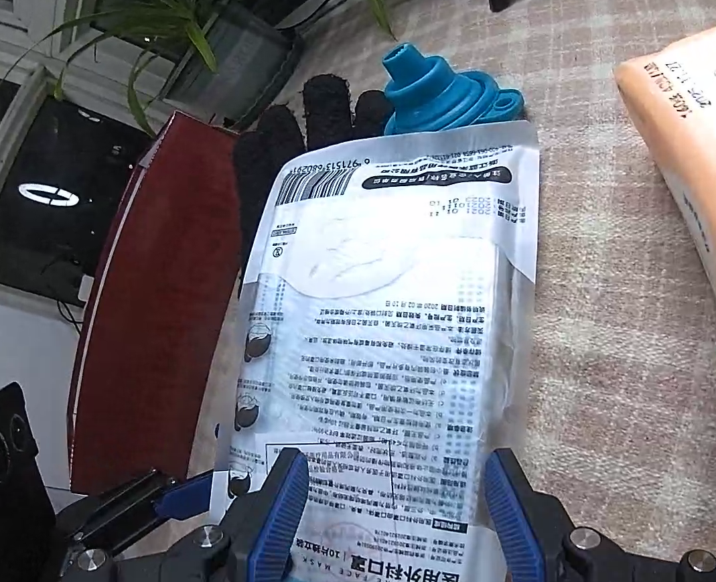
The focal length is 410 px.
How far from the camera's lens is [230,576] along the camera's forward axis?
66mm

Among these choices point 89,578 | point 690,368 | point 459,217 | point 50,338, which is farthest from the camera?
point 50,338

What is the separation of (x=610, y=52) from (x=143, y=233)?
0.993 ft

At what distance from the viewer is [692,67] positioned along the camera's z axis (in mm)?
69

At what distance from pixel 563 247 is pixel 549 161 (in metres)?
0.04

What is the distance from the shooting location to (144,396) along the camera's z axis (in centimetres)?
28.3

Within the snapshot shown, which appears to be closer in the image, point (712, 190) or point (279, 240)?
point (712, 190)

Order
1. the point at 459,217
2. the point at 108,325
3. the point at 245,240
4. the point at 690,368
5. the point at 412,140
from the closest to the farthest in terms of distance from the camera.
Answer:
the point at 690,368
the point at 459,217
the point at 412,140
the point at 245,240
the point at 108,325

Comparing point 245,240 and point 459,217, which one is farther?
point 245,240

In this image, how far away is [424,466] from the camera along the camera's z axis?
0.12 metres

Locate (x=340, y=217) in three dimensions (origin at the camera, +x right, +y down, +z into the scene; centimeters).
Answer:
(-0.7, -2.9, 16.6)

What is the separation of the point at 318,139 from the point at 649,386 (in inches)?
7.48

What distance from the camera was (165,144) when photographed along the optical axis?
0.900 ft

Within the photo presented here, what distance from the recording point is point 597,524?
0.09 metres

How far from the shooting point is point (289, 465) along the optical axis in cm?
10.8

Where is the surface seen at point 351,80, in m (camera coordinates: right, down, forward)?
(-0.008, -0.168, 0.301)

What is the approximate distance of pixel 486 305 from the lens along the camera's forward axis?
0.13 meters

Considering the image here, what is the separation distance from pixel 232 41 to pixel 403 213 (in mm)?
365

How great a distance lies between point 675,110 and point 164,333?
321 millimetres

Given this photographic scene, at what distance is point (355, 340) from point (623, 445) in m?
0.09

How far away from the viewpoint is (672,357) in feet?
0.31

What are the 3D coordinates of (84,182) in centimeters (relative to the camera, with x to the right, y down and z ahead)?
(-51.3, -22.1, 63.9)

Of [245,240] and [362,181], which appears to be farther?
[245,240]
